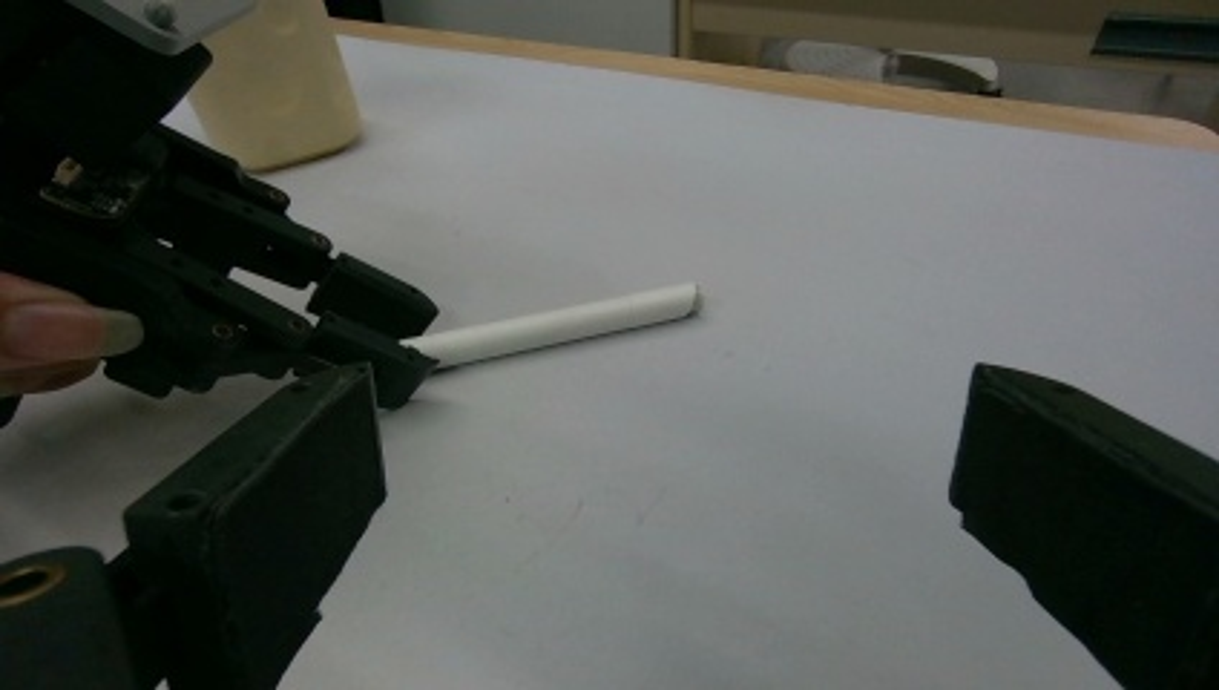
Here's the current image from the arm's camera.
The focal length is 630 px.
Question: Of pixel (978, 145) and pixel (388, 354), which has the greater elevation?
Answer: Of pixel (978, 145) and pixel (388, 354), pixel (388, 354) is higher.

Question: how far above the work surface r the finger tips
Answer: The tool tip's height over the work surface is 8 centimetres.

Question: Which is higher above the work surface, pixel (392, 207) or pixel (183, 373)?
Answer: The one that's higher is pixel (183, 373).

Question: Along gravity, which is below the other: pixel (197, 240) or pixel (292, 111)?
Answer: The one that's lower is pixel (292, 111).

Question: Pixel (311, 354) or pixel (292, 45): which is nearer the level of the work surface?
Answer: Of pixel (311, 354) and pixel (292, 45), pixel (311, 354) is lower.

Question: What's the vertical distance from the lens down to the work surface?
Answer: The camera is 16 centimetres above the work surface.

